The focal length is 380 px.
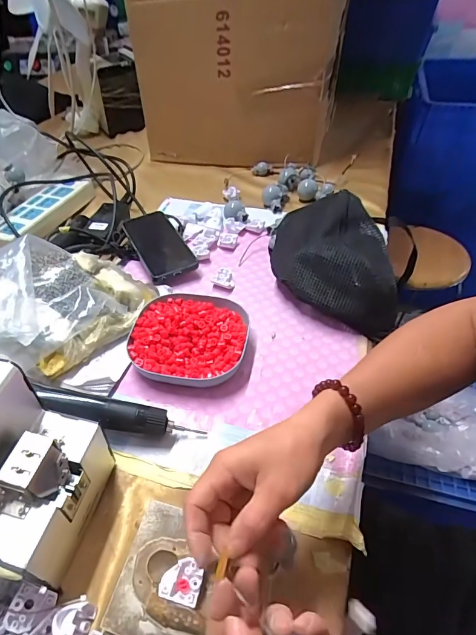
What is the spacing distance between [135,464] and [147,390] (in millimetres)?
97

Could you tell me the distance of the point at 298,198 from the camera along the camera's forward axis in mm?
807

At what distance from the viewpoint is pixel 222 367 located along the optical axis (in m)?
0.44

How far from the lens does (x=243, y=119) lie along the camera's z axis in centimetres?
97.6

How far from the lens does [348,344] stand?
50.4cm

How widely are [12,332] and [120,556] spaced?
0.845 feet

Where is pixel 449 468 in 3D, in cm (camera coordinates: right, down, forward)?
(41.5, 31.0, 79.8)

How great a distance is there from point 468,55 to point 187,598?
7.414ft

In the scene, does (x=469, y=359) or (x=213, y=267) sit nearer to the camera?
(x=469, y=359)

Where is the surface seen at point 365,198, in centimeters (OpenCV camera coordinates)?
(23.6, -21.7, 82.6)

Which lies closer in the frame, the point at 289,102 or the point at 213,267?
the point at 213,267

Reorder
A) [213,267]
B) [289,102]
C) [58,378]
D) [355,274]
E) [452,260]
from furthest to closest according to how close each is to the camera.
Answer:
[452,260] > [289,102] > [213,267] > [355,274] > [58,378]

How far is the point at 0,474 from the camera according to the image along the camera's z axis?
0.25 metres

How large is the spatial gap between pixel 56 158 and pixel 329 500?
86.5cm

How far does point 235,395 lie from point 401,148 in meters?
1.16

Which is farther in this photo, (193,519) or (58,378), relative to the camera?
(58,378)

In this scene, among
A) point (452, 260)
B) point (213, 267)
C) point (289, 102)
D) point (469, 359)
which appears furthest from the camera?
point (452, 260)

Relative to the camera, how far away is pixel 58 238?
0.61m

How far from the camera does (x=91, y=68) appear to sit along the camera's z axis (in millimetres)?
1078

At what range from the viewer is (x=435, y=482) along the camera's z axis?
2.596ft

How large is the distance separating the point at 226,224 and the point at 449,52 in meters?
1.64

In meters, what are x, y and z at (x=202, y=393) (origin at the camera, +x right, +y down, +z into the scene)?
(-0.044, 0.091, 0.436)

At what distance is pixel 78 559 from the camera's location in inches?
11.57
